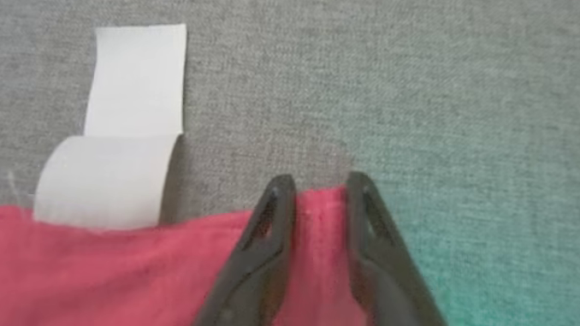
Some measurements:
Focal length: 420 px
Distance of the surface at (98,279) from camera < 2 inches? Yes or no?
no
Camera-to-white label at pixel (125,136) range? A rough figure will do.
4 inches
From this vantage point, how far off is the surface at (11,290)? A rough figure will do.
4 inches
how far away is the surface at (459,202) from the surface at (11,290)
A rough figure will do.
4 inches
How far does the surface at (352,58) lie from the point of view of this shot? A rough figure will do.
4 inches
